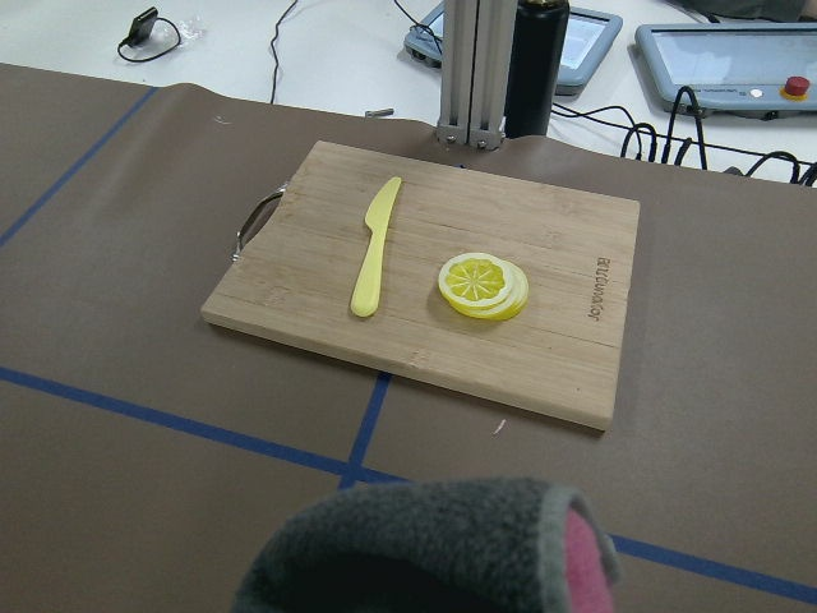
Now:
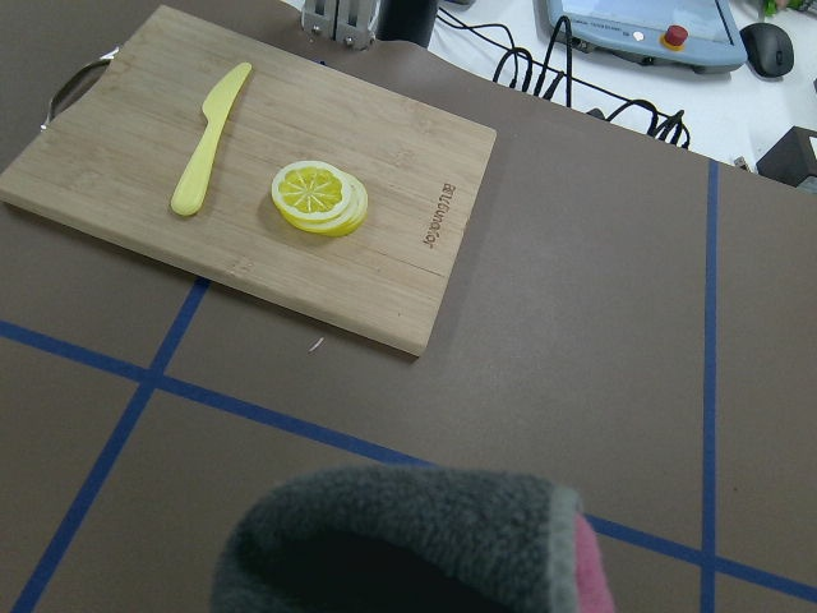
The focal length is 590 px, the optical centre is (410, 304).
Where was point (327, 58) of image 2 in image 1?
[464, 161]
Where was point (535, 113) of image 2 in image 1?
[673, 179]
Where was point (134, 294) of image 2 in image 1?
[327, 393]
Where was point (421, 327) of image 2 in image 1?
[604, 400]
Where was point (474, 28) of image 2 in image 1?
[588, 114]
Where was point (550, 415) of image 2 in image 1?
[760, 483]
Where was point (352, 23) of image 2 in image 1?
[485, 128]
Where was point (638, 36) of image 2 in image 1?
[756, 93]
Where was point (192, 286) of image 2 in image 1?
[375, 380]
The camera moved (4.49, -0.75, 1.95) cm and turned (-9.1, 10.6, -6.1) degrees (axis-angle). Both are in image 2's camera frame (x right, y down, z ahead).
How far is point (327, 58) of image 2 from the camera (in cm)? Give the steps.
Same point in image 1: (464, 161)
Lens distortion: small
Corrected for the turn = (464, 161) rotated by (9.1, -10.6, 6.1) degrees = (375, 58)
Parallax in x = 375 - 327 = 48 px
Pixels from centre = 375 - 410 = -35 px
Depth = (focal length * move right - pixels from centre * move ahead) / parallax = (590 * 4.49 - (-35) * 1.95) / 48 = (2649.1 - (-68.25)) / 48 = 2717.35 / 48 = 56.6 cm
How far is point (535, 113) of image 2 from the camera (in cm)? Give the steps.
Same point in image 1: (673, 179)
Lens distortion: small
Corrected for the turn = (673, 179) rotated by (9.1, -10.6, 6.1) degrees = (575, 111)
Parallax in x = 575 - 535 = 40 px
Pixels from centre = 575 - 410 = 165 px
Depth = (focal length * move right - pixels from centre * move ahead) / parallax = (590 * 4.49 - 165 * 1.95) / 40 = (2649.1 - 321.75) / 40 = 2327.35 / 40 = 58.2 cm
